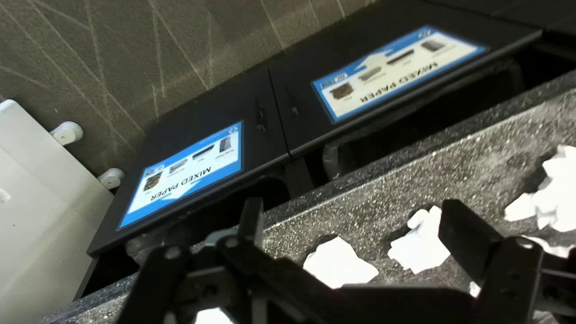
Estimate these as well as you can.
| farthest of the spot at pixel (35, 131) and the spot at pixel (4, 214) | the spot at pixel (35, 131) |
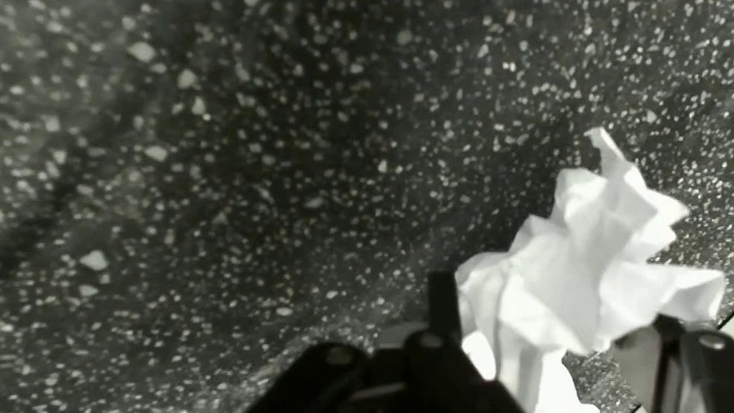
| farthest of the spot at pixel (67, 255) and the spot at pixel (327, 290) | the spot at pixel (327, 290) |
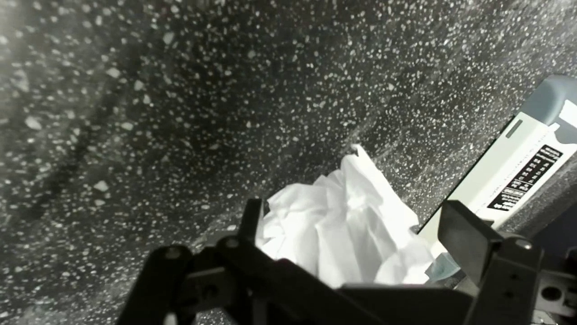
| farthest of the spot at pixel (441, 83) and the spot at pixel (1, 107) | the spot at pixel (441, 83) |
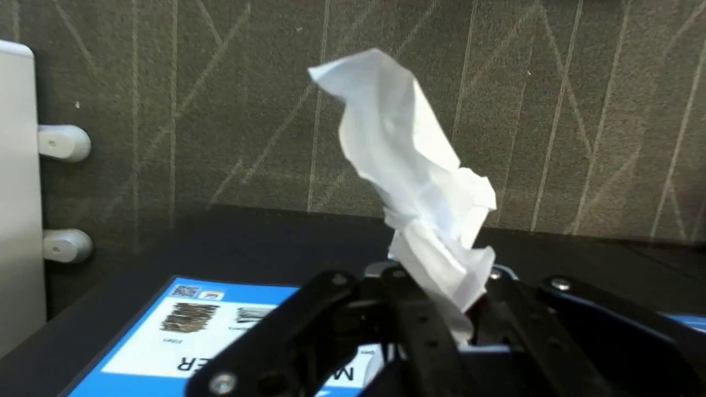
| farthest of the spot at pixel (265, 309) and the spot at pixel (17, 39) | the spot at pixel (17, 39) |
